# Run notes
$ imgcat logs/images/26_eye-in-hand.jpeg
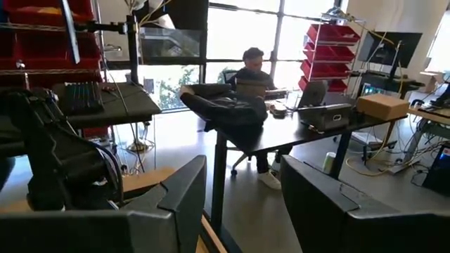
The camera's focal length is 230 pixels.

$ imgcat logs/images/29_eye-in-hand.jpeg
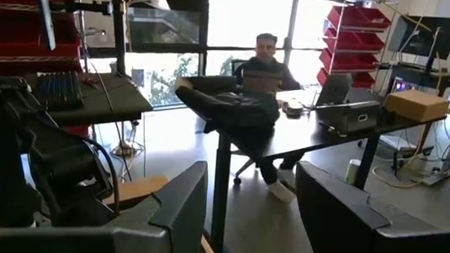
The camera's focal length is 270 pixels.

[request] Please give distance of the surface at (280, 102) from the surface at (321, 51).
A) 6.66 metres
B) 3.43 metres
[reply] B) 3.43 metres
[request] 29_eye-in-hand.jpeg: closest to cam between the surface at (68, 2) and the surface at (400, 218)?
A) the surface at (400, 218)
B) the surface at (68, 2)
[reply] A) the surface at (400, 218)
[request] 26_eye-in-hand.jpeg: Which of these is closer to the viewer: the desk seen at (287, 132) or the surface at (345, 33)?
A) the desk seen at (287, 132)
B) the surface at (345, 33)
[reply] A) the desk seen at (287, 132)
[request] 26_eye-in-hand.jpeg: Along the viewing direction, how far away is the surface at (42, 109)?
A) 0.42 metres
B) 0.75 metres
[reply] A) 0.42 metres
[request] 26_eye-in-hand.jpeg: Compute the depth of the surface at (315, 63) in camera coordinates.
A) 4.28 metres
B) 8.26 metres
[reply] A) 4.28 metres
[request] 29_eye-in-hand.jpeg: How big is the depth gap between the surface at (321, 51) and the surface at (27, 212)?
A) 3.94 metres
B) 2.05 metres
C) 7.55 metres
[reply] A) 3.94 metres
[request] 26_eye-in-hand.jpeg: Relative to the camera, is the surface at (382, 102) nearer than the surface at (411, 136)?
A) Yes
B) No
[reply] A) Yes
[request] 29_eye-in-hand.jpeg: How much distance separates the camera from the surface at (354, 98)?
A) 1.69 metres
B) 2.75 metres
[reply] A) 1.69 metres
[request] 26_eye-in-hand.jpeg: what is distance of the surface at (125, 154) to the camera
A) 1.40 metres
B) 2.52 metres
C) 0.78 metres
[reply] B) 2.52 metres
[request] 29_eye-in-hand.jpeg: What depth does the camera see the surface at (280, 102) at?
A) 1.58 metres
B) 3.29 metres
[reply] A) 1.58 metres
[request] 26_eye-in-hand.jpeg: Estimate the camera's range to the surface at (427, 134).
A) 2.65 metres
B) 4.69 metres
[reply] A) 2.65 metres
